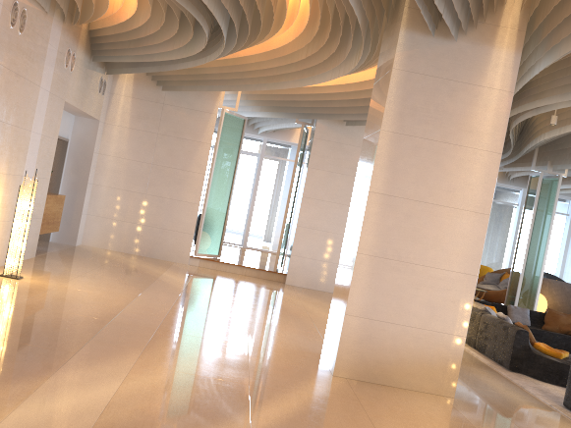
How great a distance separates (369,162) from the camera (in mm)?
9052

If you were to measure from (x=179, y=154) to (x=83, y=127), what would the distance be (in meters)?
2.06

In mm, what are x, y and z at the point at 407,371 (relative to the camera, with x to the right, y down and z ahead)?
(1220, 1579, 8720)

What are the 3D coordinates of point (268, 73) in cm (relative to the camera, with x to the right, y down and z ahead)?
(-28, -234, 1445)

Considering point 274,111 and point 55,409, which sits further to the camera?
point 274,111

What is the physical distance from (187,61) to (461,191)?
6.74 metres

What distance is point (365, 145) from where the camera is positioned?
31.6 ft

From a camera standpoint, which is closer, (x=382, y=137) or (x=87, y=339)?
(x=87, y=339)

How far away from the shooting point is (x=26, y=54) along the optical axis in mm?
11439

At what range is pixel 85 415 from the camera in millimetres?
5577

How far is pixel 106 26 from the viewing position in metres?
14.2

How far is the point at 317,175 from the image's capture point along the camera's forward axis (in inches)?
719

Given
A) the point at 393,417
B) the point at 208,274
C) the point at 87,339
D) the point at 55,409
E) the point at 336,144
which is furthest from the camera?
the point at 336,144

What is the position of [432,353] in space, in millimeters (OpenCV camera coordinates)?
(1478, 1405, 8734)

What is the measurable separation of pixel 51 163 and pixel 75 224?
377cm

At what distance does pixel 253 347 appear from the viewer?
374 inches

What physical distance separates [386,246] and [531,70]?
9.44 feet

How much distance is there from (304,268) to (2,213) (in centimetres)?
783

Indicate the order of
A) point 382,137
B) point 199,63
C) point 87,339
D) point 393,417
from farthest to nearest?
1. point 199,63
2. point 382,137
3. point 87,339
4. point 393,417

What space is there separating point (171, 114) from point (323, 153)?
10.9ft

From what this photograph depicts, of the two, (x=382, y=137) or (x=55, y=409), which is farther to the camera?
(x=382, y=137)

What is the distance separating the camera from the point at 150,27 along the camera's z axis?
1317cm

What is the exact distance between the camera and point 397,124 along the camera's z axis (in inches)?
342
